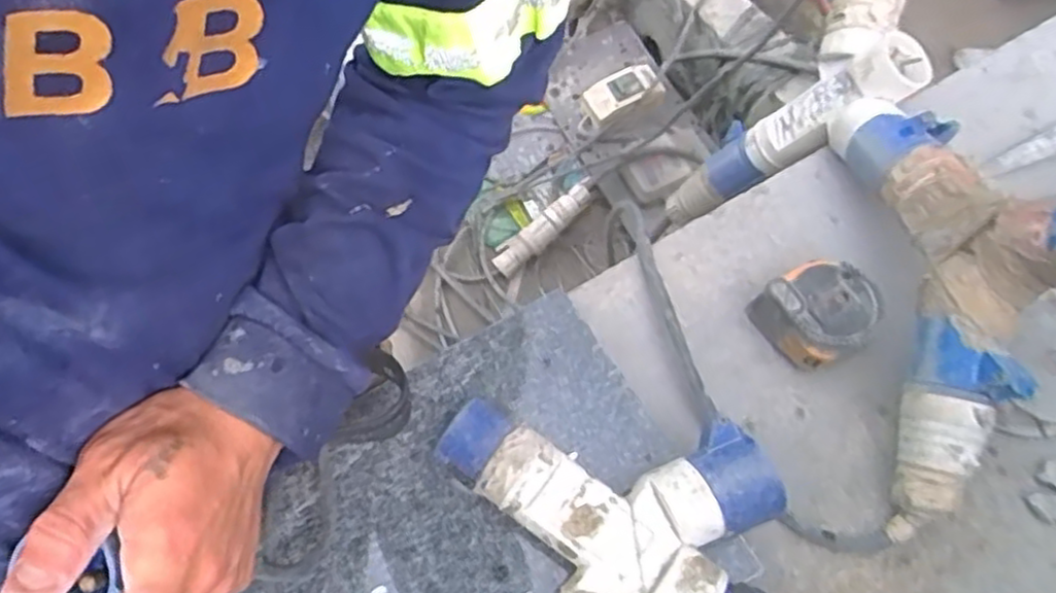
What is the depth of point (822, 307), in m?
0.49
